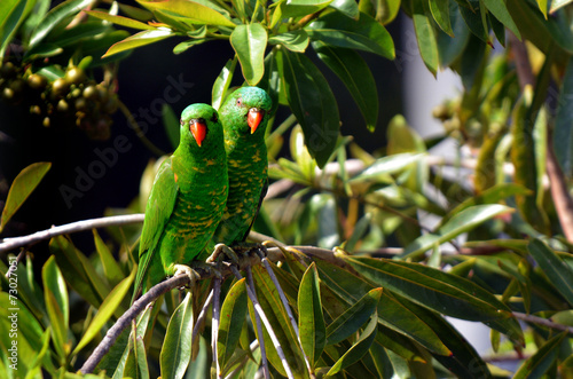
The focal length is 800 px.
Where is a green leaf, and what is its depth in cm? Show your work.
Position in the image: (438, 291)
Edge pixels: (346, 257), (520, 330)
Apparent span = √((520 − 346)² + (330 − 257)²) = 189 px
True span ≈ 16.0 cm
Distance from the camera = focal length × true span / apparent span = 800 × 16.0 / 189 = 67.7 cm
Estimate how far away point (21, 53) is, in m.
0.764
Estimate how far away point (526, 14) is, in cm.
73.6
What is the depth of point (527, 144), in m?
0.890
